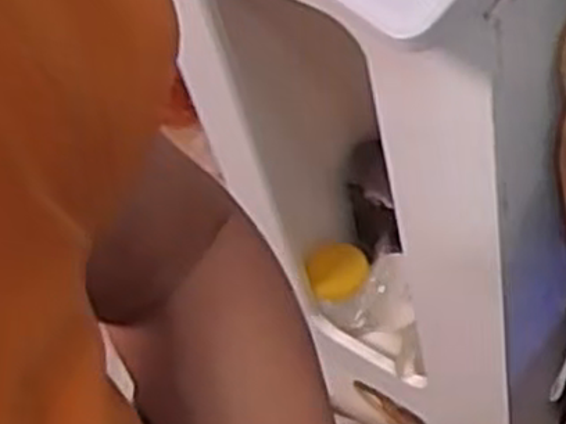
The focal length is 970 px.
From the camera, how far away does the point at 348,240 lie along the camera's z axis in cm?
126.5

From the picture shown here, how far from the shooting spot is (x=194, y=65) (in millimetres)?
868

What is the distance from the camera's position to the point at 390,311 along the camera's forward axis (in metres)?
1.193

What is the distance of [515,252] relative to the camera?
84.7 cm

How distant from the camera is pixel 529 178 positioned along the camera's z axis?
786 mm

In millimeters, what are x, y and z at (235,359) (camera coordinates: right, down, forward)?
(-17, 59, 409)

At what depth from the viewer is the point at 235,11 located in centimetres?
90.1

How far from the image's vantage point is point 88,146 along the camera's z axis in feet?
0.885

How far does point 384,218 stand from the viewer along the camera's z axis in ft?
3.838

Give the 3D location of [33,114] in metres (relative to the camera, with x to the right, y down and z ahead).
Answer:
(-0.056, -0.024, 0.250)

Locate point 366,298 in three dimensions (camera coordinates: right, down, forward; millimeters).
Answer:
(104, 106, 1198)

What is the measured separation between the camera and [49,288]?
259 mm
